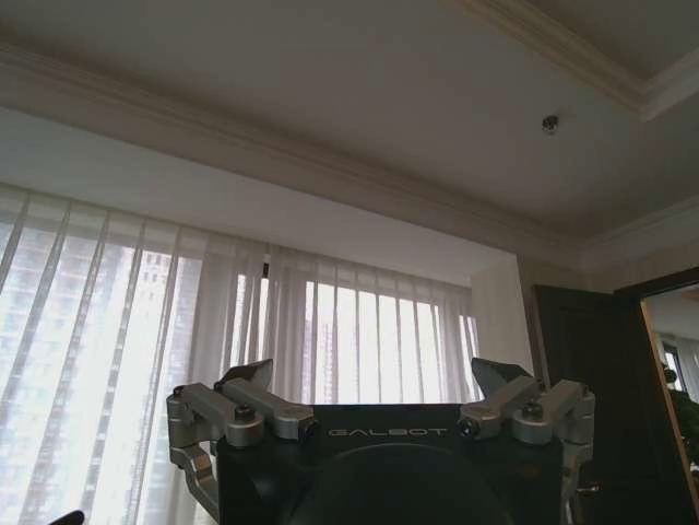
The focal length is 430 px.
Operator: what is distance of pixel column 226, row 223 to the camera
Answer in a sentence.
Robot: The depth of pixel column 226, row 223 is 240.2 centimetres.
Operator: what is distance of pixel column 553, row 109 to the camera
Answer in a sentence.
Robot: The depth of pixel column 553, row 109 is 182.1 centimetres.
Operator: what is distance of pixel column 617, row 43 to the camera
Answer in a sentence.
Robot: The depth of pixel column 617, row 43 is 161.6 centimetres.
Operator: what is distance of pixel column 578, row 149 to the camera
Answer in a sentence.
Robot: The depth of pixel column 578, row 149 is 206.7 centimetres.
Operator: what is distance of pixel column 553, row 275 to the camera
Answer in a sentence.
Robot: The depth of pixel column 553, row 275 is 278.4 centimetres.
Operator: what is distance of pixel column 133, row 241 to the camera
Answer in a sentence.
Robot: The depth of pixel column 133, row 241 is 240.8 centimetres.
